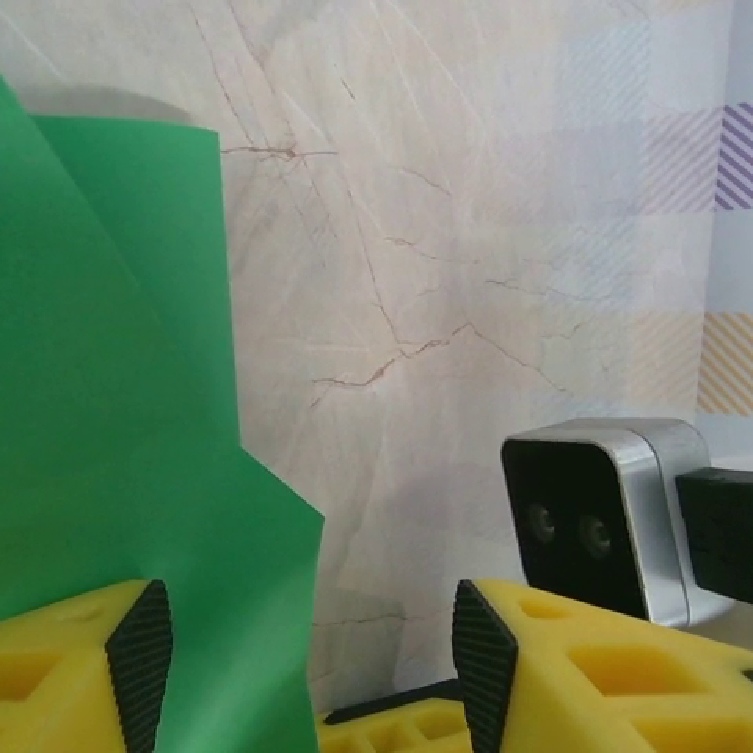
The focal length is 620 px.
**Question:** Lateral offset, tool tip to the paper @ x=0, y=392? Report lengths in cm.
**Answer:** left by 3.7cm

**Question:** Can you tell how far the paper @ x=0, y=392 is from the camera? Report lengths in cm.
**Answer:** 7.3cm

